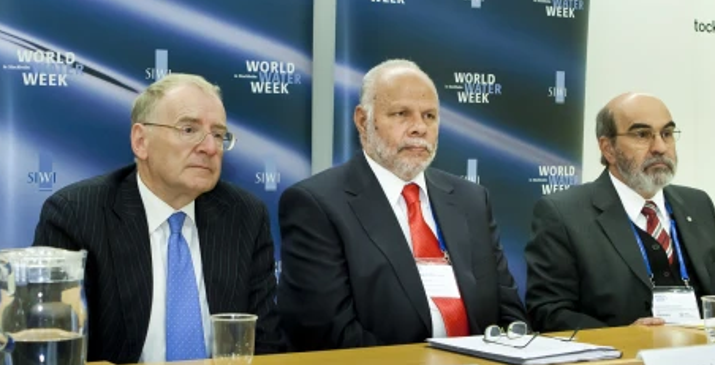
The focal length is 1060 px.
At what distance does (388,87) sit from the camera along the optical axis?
3208 mm

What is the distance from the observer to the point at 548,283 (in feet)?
10.6

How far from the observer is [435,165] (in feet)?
13.9

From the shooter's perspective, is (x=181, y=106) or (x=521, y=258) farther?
(x=521, y=258)

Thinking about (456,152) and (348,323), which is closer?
(348,323)

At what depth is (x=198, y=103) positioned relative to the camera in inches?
112

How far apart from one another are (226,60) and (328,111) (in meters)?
0.53

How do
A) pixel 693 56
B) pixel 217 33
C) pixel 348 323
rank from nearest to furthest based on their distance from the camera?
pixel 348 323 < pixel 217 33 < pixel 693 56

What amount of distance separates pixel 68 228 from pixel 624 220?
5.39 feet

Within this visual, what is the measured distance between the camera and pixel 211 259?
2674 millimetres

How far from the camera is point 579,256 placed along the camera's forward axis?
318cm

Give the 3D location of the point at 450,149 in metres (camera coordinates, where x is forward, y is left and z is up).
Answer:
(4.26, -0.37, 0.13)

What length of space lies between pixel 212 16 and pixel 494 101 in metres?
1.22

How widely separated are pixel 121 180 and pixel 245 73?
1.23 meters

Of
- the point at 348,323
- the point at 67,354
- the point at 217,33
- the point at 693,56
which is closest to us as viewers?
the point at 67,354

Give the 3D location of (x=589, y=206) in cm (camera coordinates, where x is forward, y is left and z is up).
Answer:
(327, -70, -7)

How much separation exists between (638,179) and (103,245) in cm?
171

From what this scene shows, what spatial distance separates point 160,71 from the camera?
375 centimetres

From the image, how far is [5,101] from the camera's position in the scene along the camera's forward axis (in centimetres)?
351

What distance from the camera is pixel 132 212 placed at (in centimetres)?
266

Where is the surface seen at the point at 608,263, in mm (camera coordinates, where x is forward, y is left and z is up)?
(3158, -738, -239)

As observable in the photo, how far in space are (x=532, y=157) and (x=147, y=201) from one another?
6.92ft

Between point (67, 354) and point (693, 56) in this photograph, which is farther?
point (693, 56)
